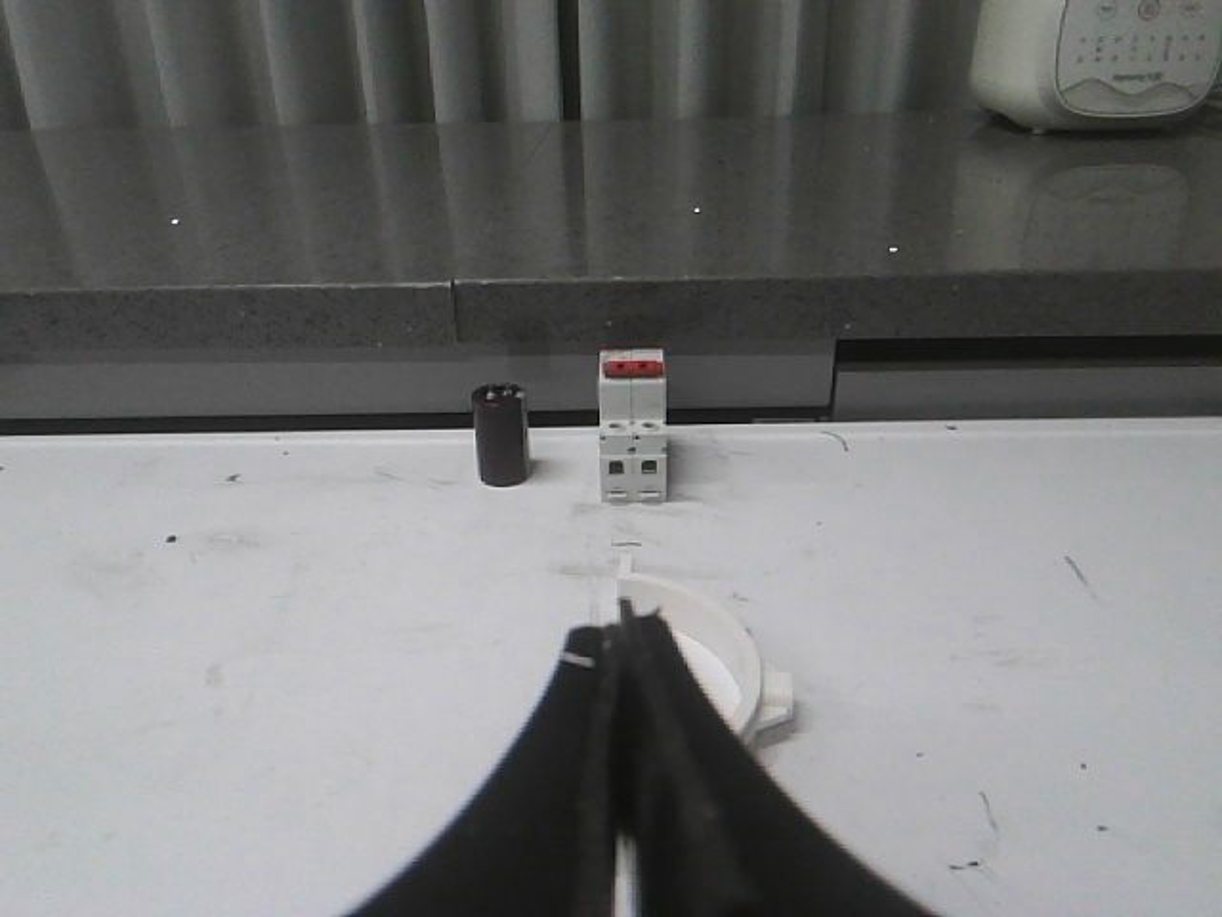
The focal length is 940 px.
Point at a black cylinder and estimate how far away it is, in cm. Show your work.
Pixel: (499, 405)
Opposite edges: (497, 384), (505, 486)
Span in pixels = sqrt((505 - 497)^2 + (486 - 384)^2) = 102 px
Actual span: about 5.7 cm
Depth = focal length * actual span / span in pixels = 940 * 5.7 / 102 = 52.5 cm
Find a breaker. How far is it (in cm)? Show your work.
Pixel: (631, 373)
Opposite edges: (601, 426), (666, 424)
Span in pixels = sqrt((666 - 601)^2 + (426 - 424)^2) = 65 px
Actual span: about 3.4 cm
Depth = focal length * actual span / span in pixels = 940 * 3.4 / 65 = 49.2 cm
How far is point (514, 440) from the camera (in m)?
0.512
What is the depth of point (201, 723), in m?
0.367
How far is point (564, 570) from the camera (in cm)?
45.2
